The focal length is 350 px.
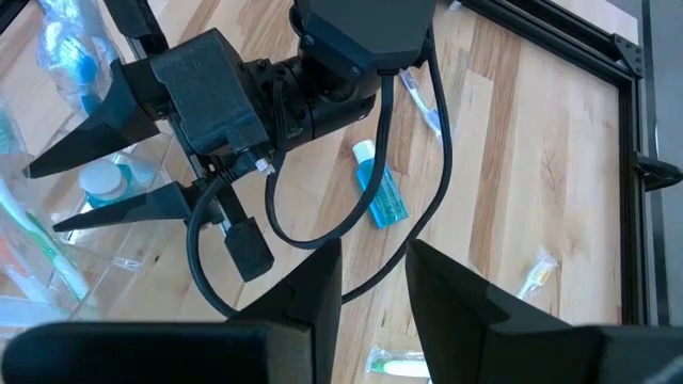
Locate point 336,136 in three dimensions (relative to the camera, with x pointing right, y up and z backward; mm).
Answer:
(-5, 62, -375)

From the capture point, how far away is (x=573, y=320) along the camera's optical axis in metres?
0.402

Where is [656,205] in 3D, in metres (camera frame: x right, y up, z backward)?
(0.436, -0.017, -0.475)

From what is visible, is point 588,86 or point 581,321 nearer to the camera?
point 581,321

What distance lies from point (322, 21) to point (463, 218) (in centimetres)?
30.7

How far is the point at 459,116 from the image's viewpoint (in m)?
0.434

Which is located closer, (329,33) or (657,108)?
(329,33)

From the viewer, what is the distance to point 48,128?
0.960 feet

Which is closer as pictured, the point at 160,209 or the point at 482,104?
the point at 160,209

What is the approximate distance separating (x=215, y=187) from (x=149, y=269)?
0.155m

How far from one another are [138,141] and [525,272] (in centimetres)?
40.7

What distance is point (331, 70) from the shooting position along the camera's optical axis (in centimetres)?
17.3

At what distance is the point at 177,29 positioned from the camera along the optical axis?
0.352 metres

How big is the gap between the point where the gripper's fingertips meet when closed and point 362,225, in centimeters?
24.8

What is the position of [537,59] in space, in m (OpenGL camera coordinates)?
(0.290, 0.198, -0.509)

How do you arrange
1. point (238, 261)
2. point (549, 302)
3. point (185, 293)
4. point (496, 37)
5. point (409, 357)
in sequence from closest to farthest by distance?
1. point (238, 261)
2. point (185, 293)
3. point (409, 357)
4. point (549, 302)
5. point (496, 37)

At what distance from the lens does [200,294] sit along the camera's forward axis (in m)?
0.294

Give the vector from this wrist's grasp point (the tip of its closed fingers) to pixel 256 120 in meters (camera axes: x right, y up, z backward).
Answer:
(-0.048, 0.050, -0.041)

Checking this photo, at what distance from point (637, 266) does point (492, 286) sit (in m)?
0.502

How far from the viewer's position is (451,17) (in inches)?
18.88

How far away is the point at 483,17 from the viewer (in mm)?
499

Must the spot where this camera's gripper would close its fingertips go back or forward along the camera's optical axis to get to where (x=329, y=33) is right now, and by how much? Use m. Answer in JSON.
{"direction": "forward", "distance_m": 0.041}

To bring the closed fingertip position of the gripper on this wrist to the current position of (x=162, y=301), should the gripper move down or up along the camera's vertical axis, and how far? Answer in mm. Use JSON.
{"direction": "down", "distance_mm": 71}

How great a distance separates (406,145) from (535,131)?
20.3 centimetres

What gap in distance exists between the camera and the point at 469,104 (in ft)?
1.460

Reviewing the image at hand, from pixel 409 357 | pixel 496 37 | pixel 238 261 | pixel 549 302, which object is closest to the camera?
pixel 238 261

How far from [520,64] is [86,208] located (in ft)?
1.805
